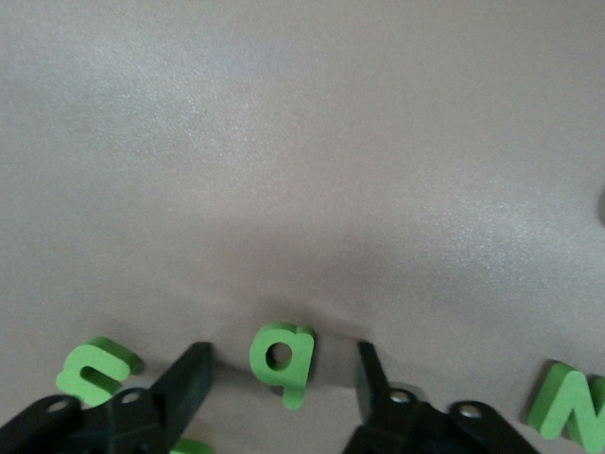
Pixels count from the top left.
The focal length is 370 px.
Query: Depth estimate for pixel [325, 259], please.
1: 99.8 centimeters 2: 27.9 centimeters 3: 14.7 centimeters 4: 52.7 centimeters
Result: 3
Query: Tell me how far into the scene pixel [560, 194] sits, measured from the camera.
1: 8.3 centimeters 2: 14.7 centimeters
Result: 2
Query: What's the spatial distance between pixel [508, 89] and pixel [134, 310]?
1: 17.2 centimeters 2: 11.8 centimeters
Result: 1
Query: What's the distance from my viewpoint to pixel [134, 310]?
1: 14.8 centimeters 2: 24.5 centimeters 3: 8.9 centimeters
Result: 1
